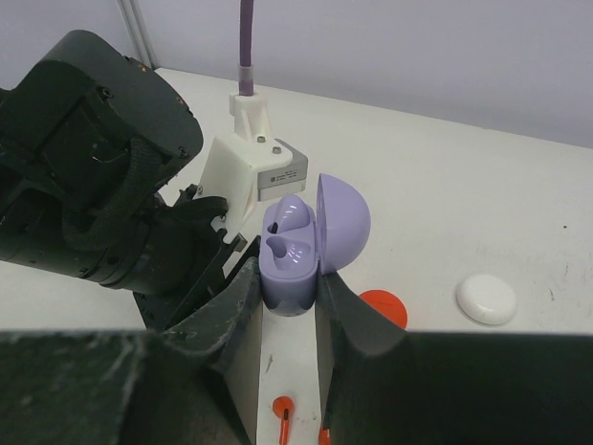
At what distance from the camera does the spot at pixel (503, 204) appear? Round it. 17 inches.
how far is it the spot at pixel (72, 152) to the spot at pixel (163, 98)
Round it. 2 inches.
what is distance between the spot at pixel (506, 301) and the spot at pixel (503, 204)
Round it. 6 inches.
